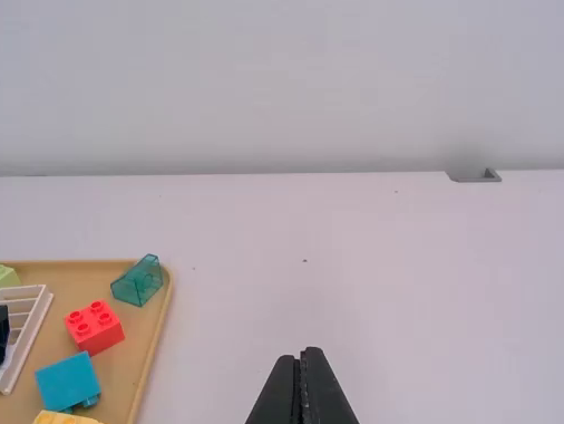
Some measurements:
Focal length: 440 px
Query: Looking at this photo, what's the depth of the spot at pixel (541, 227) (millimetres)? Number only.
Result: 458
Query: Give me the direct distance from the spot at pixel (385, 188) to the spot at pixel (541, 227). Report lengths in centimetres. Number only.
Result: 17.7
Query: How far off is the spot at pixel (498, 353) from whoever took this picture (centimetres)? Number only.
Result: 32.1
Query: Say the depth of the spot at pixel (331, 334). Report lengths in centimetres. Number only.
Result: 34.1
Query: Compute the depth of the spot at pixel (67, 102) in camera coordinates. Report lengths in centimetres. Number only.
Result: 54.6
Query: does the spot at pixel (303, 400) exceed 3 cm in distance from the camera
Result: Yes
